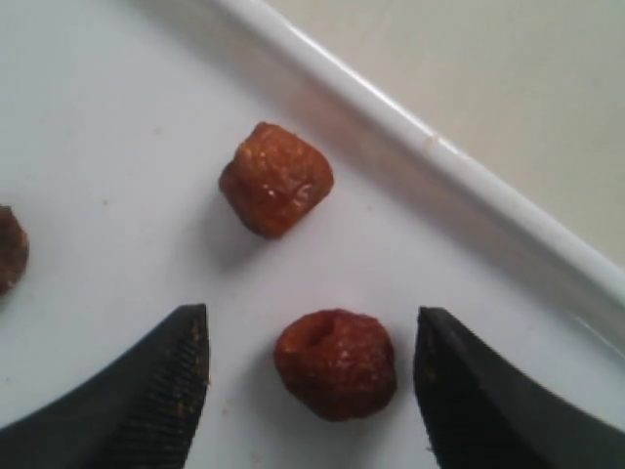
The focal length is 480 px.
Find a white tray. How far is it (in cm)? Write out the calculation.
Pixel: (131, 98)
Opposite edges: (30, 234), (571, 234)
Span in pixels = 571 - 30 = 541 px
Real span ≈ 13.9 cm
Distance = focal length * real span / span in pixels = 480 * 13.9 / 541 = 12.3 cm
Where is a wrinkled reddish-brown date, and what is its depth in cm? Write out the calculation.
Pixel: (335, 354)
Opposite edges: (279, 373), (394, 356)
Span in pixels = sqrt((394 - 279)^2 + (373 - 356)^2) = 116 px
Real span ≈ 2.8 cm
Distance = focal length * real span / span in pixels = 480 * 2.8 / 116 = 11.6 cm
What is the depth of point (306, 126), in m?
0.122
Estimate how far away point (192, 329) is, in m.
0.103
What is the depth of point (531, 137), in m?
0.123
